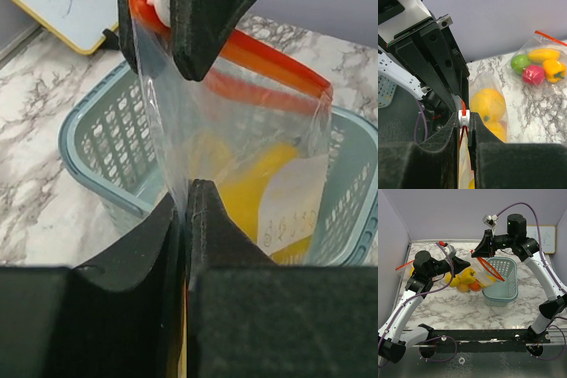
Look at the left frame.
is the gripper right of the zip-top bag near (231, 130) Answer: no
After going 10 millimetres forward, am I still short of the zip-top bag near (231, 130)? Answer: yes
